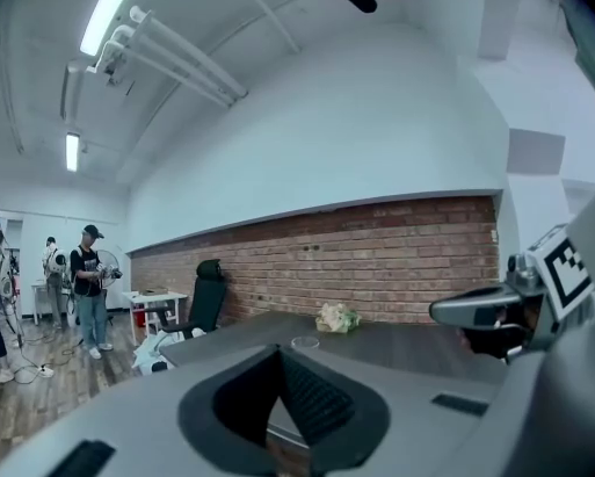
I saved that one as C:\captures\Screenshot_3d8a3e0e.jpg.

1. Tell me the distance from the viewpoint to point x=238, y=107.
1.53 metres
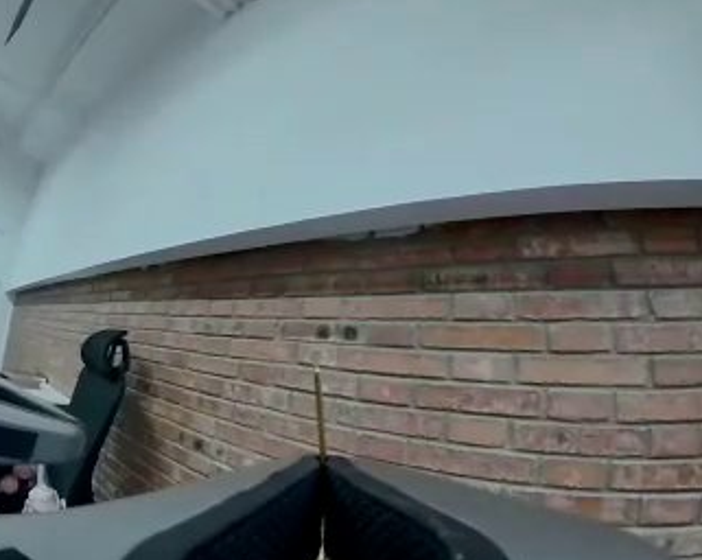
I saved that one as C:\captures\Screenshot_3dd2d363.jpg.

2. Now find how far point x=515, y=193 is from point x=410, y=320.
0.32 metres
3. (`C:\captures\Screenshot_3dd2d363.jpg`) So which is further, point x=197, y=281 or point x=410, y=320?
point x=197, y=281
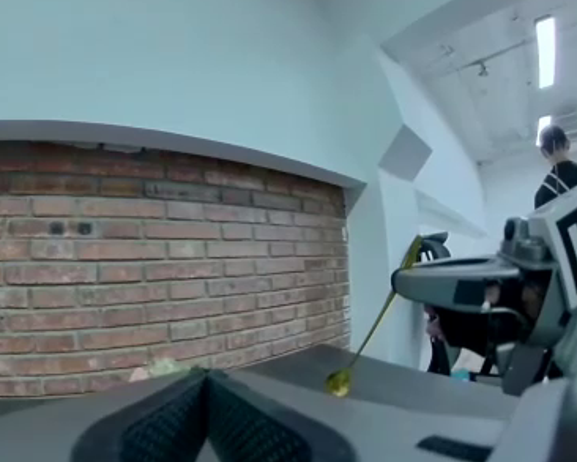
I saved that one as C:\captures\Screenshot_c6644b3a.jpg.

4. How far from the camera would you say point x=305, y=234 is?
0.97 metres
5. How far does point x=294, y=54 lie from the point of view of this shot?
0.92 metres
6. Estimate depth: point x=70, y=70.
0.35 metres
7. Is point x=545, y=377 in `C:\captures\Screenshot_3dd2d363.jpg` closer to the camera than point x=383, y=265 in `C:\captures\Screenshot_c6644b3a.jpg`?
yes
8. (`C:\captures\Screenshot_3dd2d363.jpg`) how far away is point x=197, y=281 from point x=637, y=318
1.17 metres
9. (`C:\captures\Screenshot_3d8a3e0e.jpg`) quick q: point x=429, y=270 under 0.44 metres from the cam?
no
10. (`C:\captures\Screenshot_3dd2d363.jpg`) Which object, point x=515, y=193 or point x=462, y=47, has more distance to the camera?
point x=462, y=47
